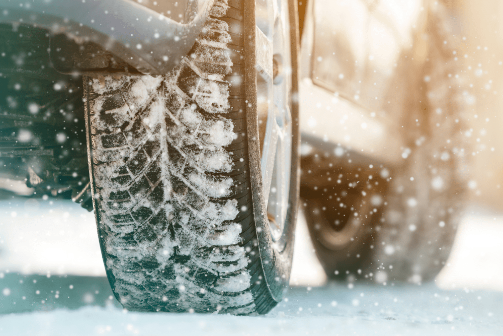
Is it the case that the winter tire near (405, 187) is closer to the camera than the wheel spoke near (269, 152)?
A: Yes
B: No
B: No
How far is the winter tire near (405, 187) to the wheel spoke near (269, 152)?
A: 0.401 m
B: 0.799 m
C: 3.164 m
D: 1.589 m
A: 0.401 m
Quick one: depth of the spot at pixel (191, 153)?
A: 0.760 m
B: 0.511 m
B: 0.511 m
Where along the depth axis is the spot at pixel (208, 224), counting from the camera?
A: 0.527 m
B: 0.244 m
C: 0.053 m
D: 0.113 m
A: 0.527 m
how far away is the spot at pixel (326, 228) from the camera in this shot
A: 0.289 m
B: 1.056 m
C: 0.553 m
B: 1.056 m
Is the spot at pixel (323, 235) less than 0.6 m away from where the picture was taken?
A: Yes
B: No
B: No
